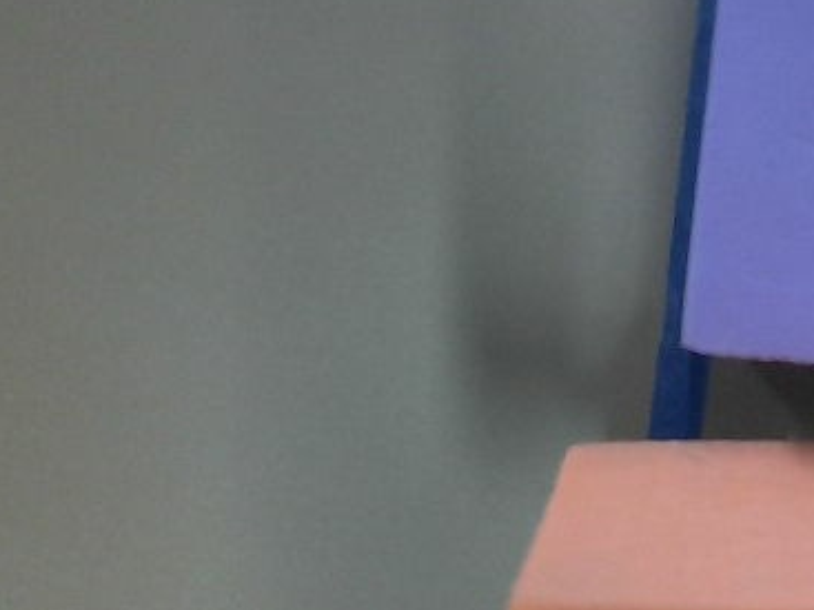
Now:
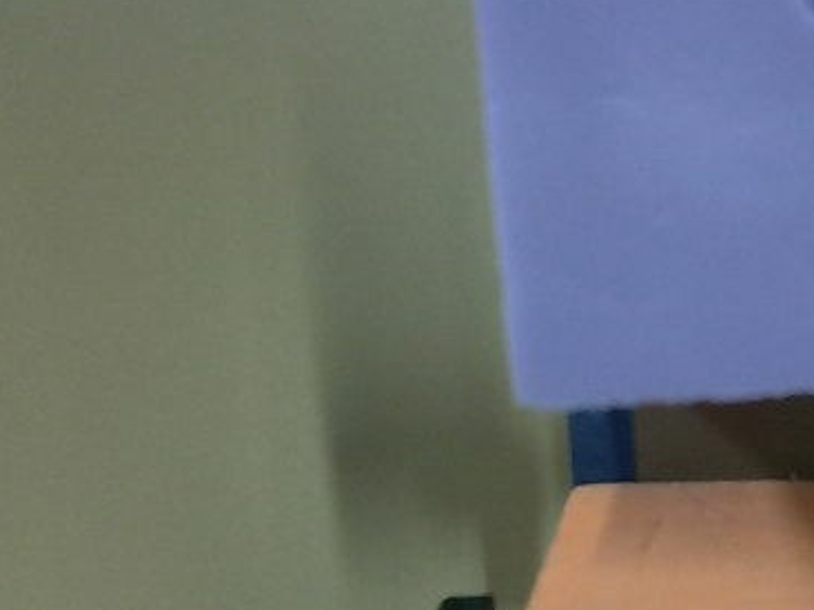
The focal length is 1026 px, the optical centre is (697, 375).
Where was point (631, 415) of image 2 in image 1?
[704, 366]
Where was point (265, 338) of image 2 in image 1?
[377, 244]
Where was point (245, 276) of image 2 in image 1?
[367, 184]
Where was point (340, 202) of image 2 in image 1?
[467, 131]
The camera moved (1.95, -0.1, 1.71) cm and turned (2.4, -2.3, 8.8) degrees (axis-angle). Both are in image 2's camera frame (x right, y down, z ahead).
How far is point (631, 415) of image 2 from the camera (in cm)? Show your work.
Same point in image 1: (704, 366)
Lens distortion: small
Corrected for the turn = (704, 366) rotated by (-2.4, 2.3, -8.8) degrees = (747, 405)
Parallax in x = 747 − 631 = 116 px
Pixels from centre = 747 − 697 = 50 px
Depth = (focal length × move right − pixels from centre × move ahead) / parallax = (1026 × 1.95 − 50 × 1.71) / 116 = (2000.7 − 85.5) / 116 = 1915.2 / 116 = 16.5 cm
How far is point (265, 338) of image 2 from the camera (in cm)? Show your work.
Same point in image 1: (377, 244)
Lens distortion: small
Corrected for the turn = (377, 244) rotated by (-2.4, 2.3, -8.8) degrees = (410, 335)
Parallax in x = 410 − 265 = 145 px
Pixels from centre = 410 − 697 = -287 px
Depth = (focal length × move right − pixels from centre × move ahead) / parallax = (1026 × 1.95 − (-287) × 1.71) / 145 = (2000.7 − (-490.77)) / 145 = 2491.47 / 145 = 17.2 cm
